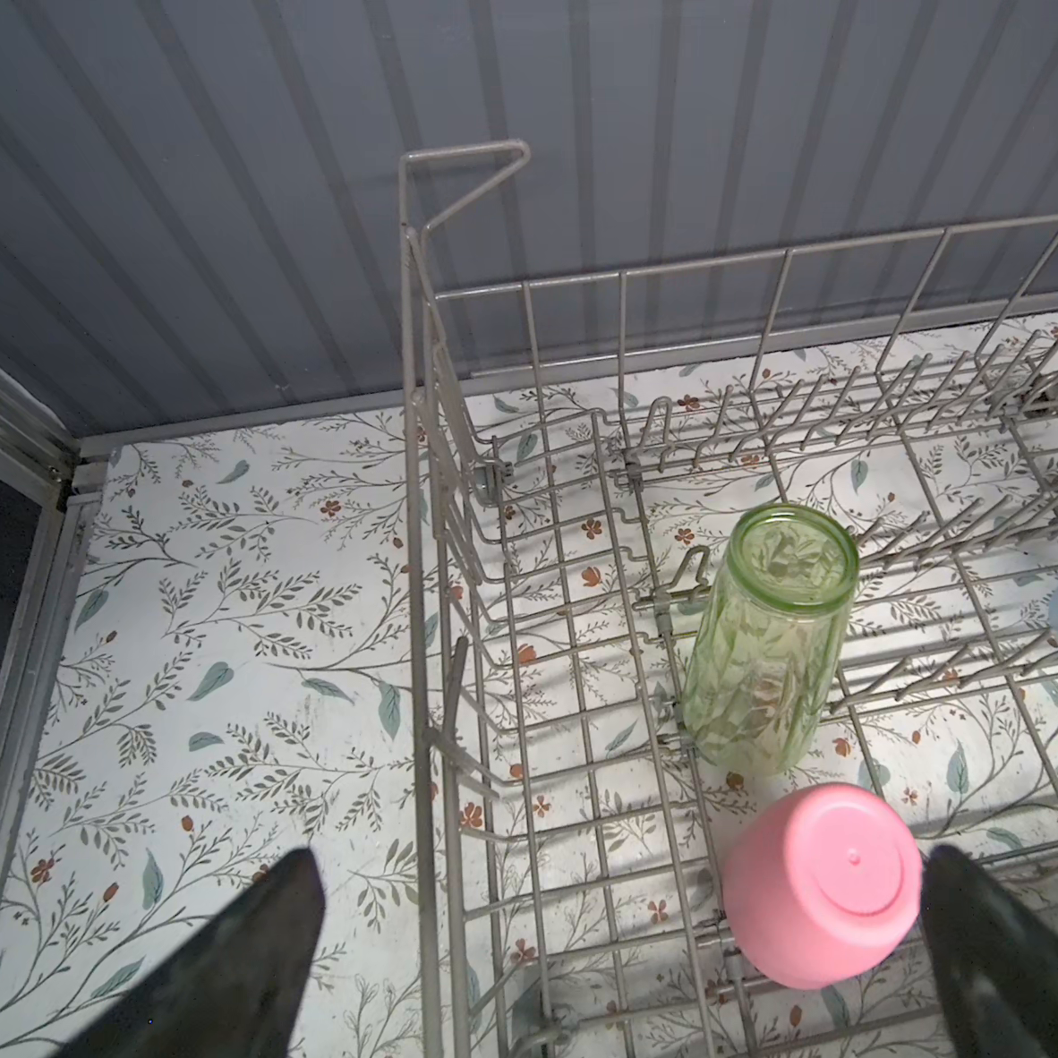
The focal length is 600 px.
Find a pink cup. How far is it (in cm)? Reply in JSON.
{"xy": [825, 866], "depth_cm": 24.9}
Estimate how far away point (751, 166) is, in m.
0.454
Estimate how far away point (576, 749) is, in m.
0.408
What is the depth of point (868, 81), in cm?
41.8
